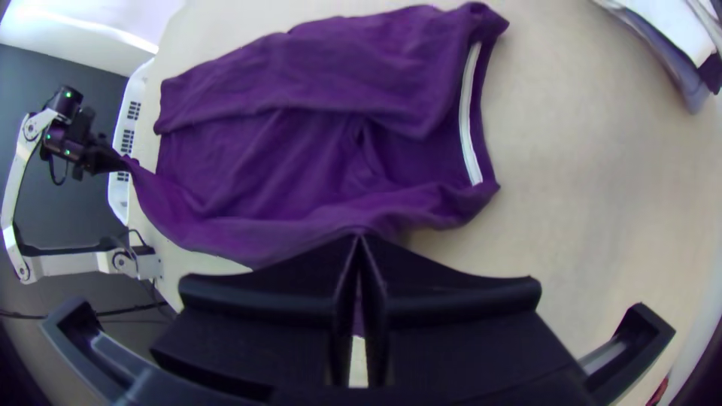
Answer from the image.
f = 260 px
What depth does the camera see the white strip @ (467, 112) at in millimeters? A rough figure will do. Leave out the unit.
191

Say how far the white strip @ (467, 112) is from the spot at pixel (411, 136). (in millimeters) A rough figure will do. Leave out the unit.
52

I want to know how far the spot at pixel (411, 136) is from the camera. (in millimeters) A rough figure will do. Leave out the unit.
191

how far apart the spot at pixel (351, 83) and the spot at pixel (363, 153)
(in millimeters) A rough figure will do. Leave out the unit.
61

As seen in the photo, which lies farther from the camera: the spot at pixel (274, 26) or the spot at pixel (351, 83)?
spot at pixel (274, 26)

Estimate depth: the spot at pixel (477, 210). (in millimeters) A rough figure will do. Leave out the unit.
181

